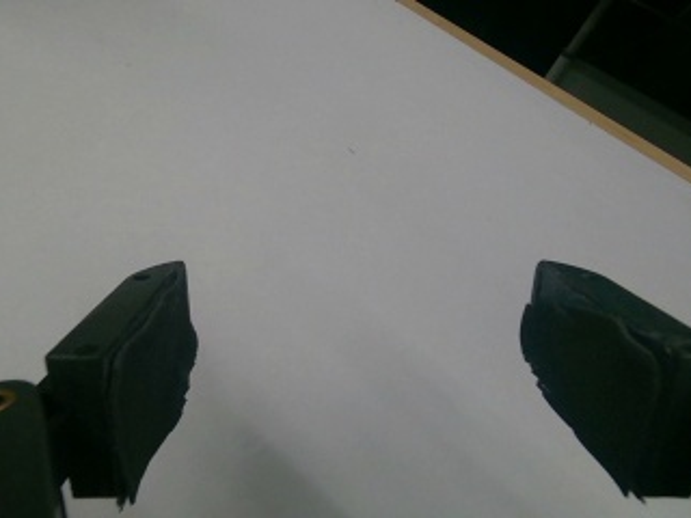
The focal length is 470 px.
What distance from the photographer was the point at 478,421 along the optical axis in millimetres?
164

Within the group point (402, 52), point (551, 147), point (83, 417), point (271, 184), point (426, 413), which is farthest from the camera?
point (402, 52)

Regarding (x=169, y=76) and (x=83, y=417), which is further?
(x=169, y=76)

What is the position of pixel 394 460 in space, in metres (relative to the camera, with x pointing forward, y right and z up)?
(0.145, 0.015, -0.062)

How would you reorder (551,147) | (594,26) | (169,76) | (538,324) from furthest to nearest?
(594,26)
(551,147)
(169,76)
(538,324)

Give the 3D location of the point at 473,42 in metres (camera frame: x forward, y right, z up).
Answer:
(0.482, 0.129, 0.220)

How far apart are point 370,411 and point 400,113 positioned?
0.650ft

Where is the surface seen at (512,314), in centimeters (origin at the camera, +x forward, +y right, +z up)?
(20.6, 7.1, -2.4)

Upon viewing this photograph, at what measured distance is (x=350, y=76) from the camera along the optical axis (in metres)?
0.303

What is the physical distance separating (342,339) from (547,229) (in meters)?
0.148

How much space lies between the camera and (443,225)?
0.231 m

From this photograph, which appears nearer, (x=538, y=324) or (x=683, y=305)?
(x=538, y=324)

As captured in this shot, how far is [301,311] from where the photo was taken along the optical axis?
0.169 meters

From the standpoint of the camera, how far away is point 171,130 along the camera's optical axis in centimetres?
20.9

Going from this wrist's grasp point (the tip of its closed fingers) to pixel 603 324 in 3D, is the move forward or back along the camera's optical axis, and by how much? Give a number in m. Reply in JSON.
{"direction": "back", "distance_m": 0.036}

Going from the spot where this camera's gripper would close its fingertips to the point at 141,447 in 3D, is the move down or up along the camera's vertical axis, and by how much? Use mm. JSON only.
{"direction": "down", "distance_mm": 22}

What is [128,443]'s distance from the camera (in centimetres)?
6.4

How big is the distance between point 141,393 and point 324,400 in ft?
0.287

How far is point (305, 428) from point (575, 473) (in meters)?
0.095

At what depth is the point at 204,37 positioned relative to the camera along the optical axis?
27.4 centimetres

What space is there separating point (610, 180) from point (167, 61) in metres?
0.287

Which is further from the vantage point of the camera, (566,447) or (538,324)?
(566,447)

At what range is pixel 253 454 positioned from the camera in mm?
131

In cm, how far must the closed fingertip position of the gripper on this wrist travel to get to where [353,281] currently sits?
7.4

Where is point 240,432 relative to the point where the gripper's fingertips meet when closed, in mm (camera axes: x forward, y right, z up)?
(21, -32, -44)

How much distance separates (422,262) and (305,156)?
7.8 cm

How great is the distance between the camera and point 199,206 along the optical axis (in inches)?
7.27
